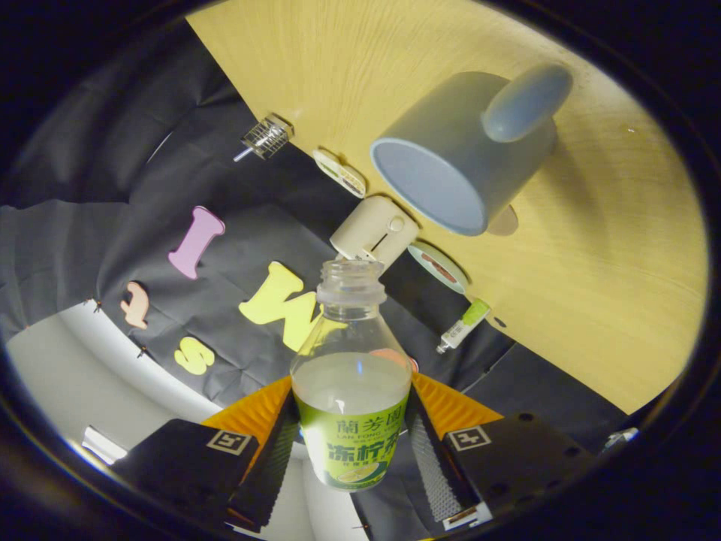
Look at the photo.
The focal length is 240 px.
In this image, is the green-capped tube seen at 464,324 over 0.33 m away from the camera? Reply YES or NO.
YES
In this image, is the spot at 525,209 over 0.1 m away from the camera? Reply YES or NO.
YES
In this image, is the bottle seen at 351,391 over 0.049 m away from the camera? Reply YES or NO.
YES
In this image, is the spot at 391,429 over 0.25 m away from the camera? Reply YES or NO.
NO
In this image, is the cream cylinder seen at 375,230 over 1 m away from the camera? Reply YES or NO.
NO
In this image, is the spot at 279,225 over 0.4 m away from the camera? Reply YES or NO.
YES
